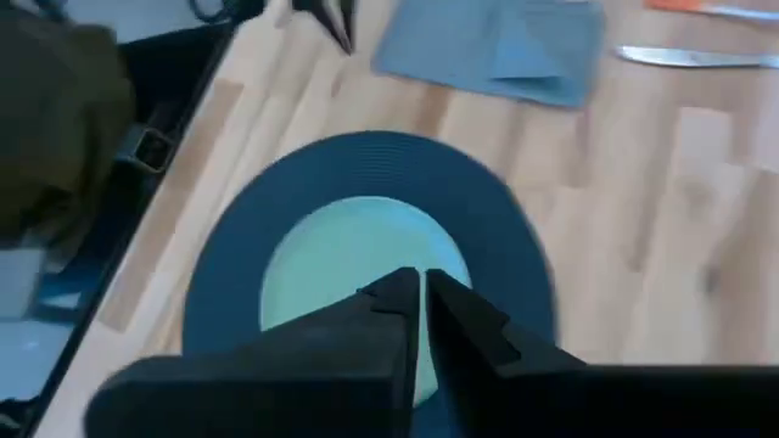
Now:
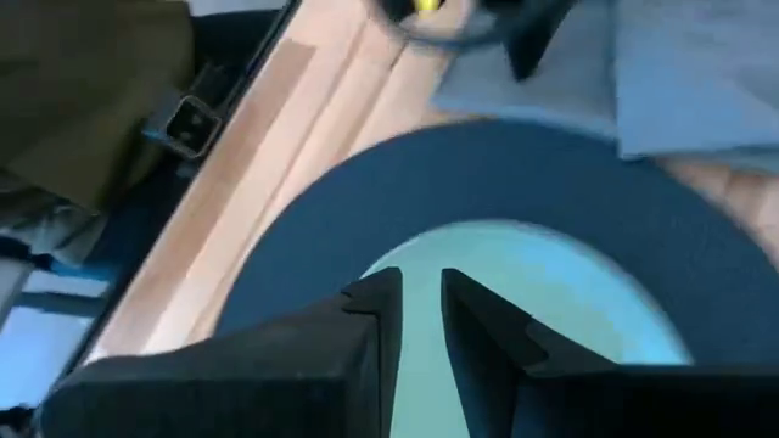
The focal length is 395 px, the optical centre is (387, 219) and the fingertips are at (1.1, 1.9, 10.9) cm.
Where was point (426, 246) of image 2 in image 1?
[326, 215]
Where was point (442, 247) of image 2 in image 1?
[337, 215]
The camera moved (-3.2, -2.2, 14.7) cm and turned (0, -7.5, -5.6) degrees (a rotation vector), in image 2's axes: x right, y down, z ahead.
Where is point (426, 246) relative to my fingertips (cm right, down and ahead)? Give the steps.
Same point in image 1: (326, 215)
Lens distortion: small
Without the rotation = (326, 215) rotated by (0, 7.5, 5.6) degrees = (379, 212)
Parallax in x = 379 - 426 = -47 px
Pixels from centre = 379 - 387 = -8 px
Depth = (focal length * move right - pixels from centre * move ahead) / parallax = (395 * (-3.2) - (-8) * 14.7) / (-47) = (-1264 - (-117.6)) / (-47) = -1146.4 / (-47) = 24.4 cm
Right of the camera = (x - centre x) * depth / focal length = (426 - 387) * 24.4 / 395 = 2.4 cm
Down from the camera = (y - centre y) * depth / focal length = (246 - 219) * 24.4 / 395 = 1.7 cm
From the fingertips = (right, down, depth) - fingertips = (2.4, 1.7, 24.4) - (1.1, 1.9, 10.9) = (1.3, -0.2, 13.5) cm
Between the fingers? no
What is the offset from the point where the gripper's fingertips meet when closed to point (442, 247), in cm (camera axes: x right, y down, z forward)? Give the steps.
Same point in image 1: (337, 215)
Lens distortion: small
Without the rotation = (337, 215) rotated by (0, 7.5, 5.6) degrees = (390, 213)
Parallax in x = 390 - 442 = -52 px
Pixels from centre = 390 - 387 = 3 px
Depth = (focal length * move right - pixels from centre * move ahead) / parallax = (395 * (-3.2) - 3 * 14.7) / (-52) = (-1264 - 44.1) / (-52) = -1308.1 / (-52) = 25.2 cm
Right of the camera = (x - centre x) * depth / focal length = (442 - 387) * 25.2 / 395 = 3.5 cm
Down from the camera = (y - centre y) * depth / focal length = (247 - 219) * 25.2 / 395 = 1.8 cm
From the fingertips = (right, down, depth) - fingertips = (3.5, 1.8, 25.2) - (1.1, 1.9, 10.9) = (2.4, -0.1, 14.3) cm
Between the fingers? no
